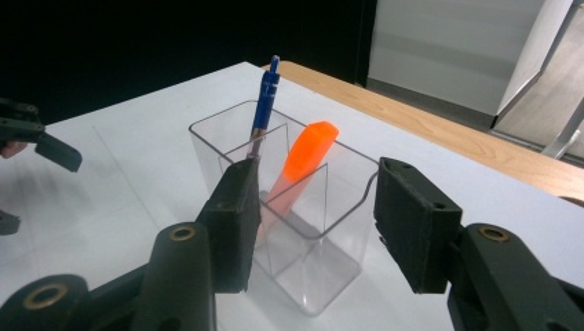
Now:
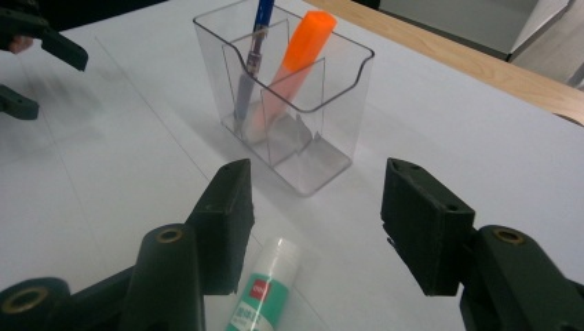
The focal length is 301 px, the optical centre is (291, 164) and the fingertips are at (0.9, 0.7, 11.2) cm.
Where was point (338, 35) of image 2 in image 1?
[340, 144]
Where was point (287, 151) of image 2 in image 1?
[289, 256]
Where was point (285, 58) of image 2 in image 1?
[286, 168]
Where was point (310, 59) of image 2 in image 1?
[312, 168]
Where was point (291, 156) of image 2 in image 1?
[294, 262]
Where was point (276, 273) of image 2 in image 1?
out of view
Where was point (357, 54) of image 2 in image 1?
[363, 165]
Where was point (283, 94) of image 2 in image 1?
[281, 209]
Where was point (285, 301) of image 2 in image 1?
out of view
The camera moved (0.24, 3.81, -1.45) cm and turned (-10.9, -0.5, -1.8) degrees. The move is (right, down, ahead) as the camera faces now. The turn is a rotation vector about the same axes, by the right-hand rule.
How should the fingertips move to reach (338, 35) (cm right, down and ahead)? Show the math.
In image 1: (340, 144)
Lens distortion: small
With the camera's turn undone = (340, 144) rotated by (10.9, 0.5, 1.8) degrees = (346, 87)
Disparity in y = 87 - 35 = 52 px
Pixels from centre = 87 - 164 = -77 px
Depth = (focal length * move down - pixels from centre * move ahead) / disparity = (301 * 3.81 - (-77) * (-1.45)) / 52 = (1146.81 - 111.65) / 52 = 1035.16 / 52 = 19.9 cm
Right of the camera = (x - centre x) * depth / focal length = (338 - 291) * 19.9 / 301 = 3.1 cm
Down from the camera = (y - centre y) * depth / focal length = (35 - 164) * 19.9 / 301 = -8.5 cm
From the fingertips = (right, down, depth) - fingertips = (3.1, -8.5, 19.9) - (0.9, 0.7, 11.2) = (2.2, -9.2, 8.7) cm
Between the fingers? no
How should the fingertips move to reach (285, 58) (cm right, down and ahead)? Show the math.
In image 1: (286, 168)
Lens distortion: small
With the camera's turn undone = (286, 168) rotated by (10.9, 0.5, 1.8) degrees = (289, 110)
Disparity in y = 110 - 58 = 52 px
Pixels from centre = 110 - 164 = -54 px
Depth = (focal length * move down - pixels from centre * move ahead) / disparity = (301 * 3.81 - (-54) * (-1.45)) / 52 = (1146.81 - 78.3) / 52 = 1068.51 / 52 = 20.5 cm
Right of the camera = (x - centre x) * depth / focal length = (285 - 291) * 20.5 / 301 = -0.4 cm
Down from the camera = (y - centre y) * depth / focal length = (58 - 164) * 20.5 / 301 = -7.2 cm
From the fingertips = (right, down, depth) - fingertips = (-0.4, -7.2, 20.5) - (0.9, 0.7, 11.2) = (-1.3, -7.9, 9.3) cm
Between the fingers? no
